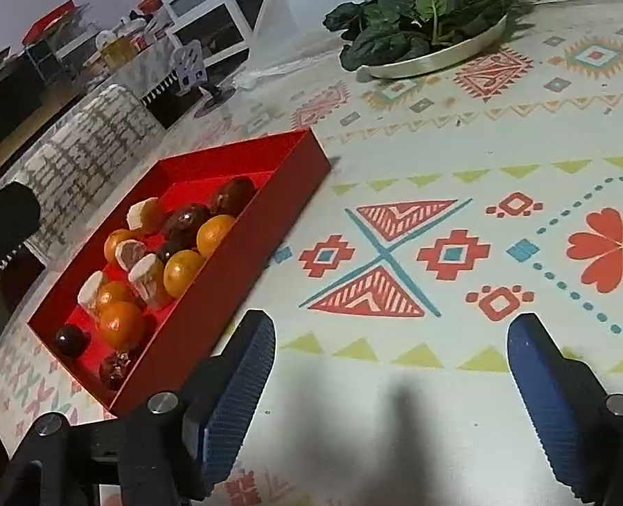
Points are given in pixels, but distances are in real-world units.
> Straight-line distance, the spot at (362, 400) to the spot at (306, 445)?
32 millimetres
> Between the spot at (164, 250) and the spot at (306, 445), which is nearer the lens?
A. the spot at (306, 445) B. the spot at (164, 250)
A
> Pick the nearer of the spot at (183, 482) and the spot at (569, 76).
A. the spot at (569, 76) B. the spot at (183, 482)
B
